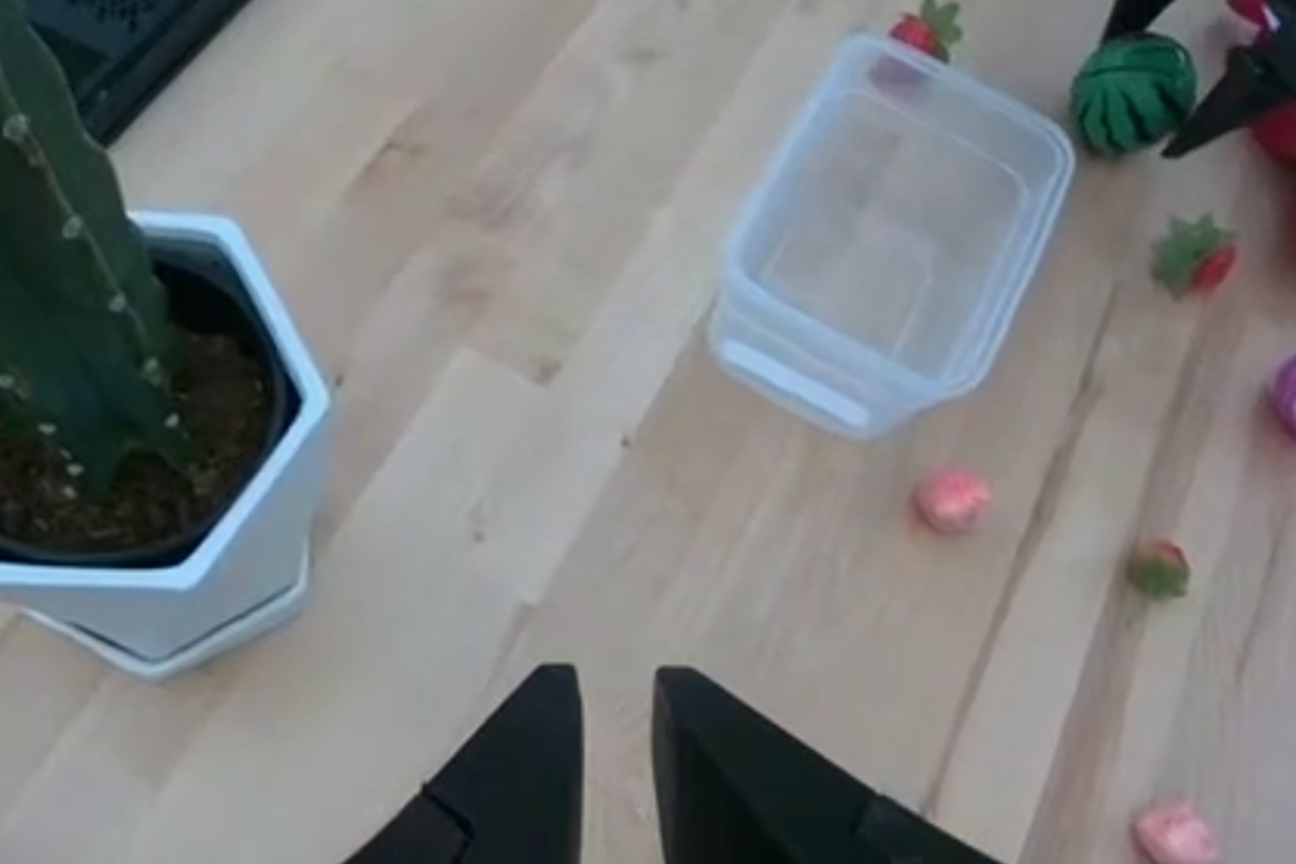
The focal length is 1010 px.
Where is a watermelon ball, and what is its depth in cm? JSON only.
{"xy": [1135, 79], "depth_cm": 53.8}
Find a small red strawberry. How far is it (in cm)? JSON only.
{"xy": [1198, 243], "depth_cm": 53.3}
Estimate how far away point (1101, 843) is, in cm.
43.5
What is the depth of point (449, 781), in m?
0.08
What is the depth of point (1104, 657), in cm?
46.5
